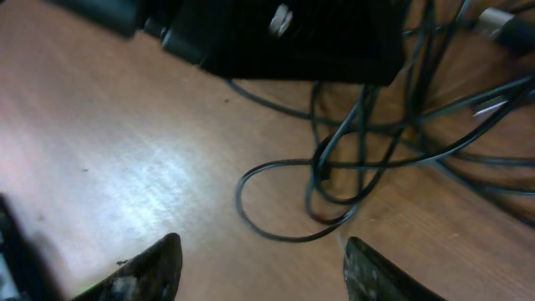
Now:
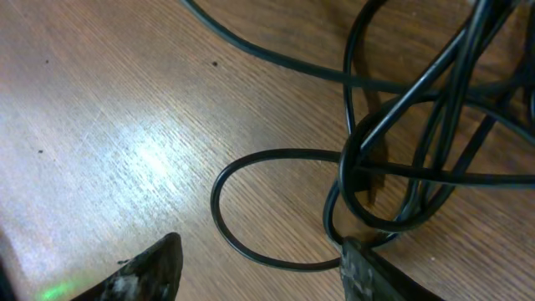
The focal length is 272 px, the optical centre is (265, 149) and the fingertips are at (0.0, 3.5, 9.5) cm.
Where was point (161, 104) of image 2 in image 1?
[187, 130]
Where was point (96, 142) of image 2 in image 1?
[134, 160]
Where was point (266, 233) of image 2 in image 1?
[266, 215]
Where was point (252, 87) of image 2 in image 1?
[254, 117]
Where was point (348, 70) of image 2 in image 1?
[313, 114]
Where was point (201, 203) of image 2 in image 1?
[220, 200]
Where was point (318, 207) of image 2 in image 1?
[300, 195]
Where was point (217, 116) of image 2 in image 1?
[229, 138]
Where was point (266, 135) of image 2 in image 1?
[264, 150]
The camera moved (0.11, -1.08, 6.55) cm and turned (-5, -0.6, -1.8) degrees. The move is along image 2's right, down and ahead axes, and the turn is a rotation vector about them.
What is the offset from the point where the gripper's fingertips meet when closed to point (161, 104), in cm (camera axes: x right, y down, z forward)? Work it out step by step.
Same point in image 1: (187, 130)
Lens distortion: small
Corrected for the turn = (187, 130) rotated by (5, 0.6, 1.8) degrees = (190, 104)
Parallax in x = 190 − 161 = 29 px
Pixels from centre = 190 − 265 = -75 px
Depth = (focal length × move right − pixels from centre × move ahead) ÷ parallax = (272 × 0.11 − (-75) × 6.55) ÷ 29 = (29.92 − (-491.25)) ÷ 29 = 521.17 ÷ 29 = 18.0 cm
Right of the camera = (x − centre x) × depth ÷ focal length = (161 − 265) × 18.0 ÷ 272 = -6.9 cm
Down from the camera = (y − centre y) × depth ÷ focal length = (104 − 149) × 18.0 ÷ 272 = -3.0 cm
From the fingertips = (right, down, depth) − fingertips = (-6.9, -3.0, 18.0) − (0.0, 3.5, 9.5) = (-6.9, -6.5, 8.5) cm
Between the fingers? no
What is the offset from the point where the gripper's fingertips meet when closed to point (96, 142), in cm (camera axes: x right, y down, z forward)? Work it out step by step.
Same point in image 1: (134, 160)
Lens distortion: small
Corrected for the turn = (134, 160) rotated by (5, 0.6, 1.8) degrees = (137, 132)
Parallax in x = 137 − 96 = 41 px
Pixels from centre = 137 − 265 = -128 px
Depth = (focal length × move right − pixels from centre × move ahead) ÷ parallax = (272 × 0.11 − (-128) × 6.55) ÷ 41 = (29.92 − (-838.4)) ÷ 41 = 868.32 ÷ 41 = 21.2 cm
Right of the camera = (x − centre x) × depth ÷ focal length = (96 − 265) × 21.2 ÷ 272 = -13.2 cm
Down from the camera = (y − centre y) × depth ÷ focal length = (142 − 149) × 21.2 ÷ 272 = -0.5 cm
From the fingertips = (right, down, depth) − fingertips = (-13.2, -0.5, 21.2) − (0.0, 3.5, 9.5) = (-13.2, -4.0, 11.7) cm
Between the fingers? no
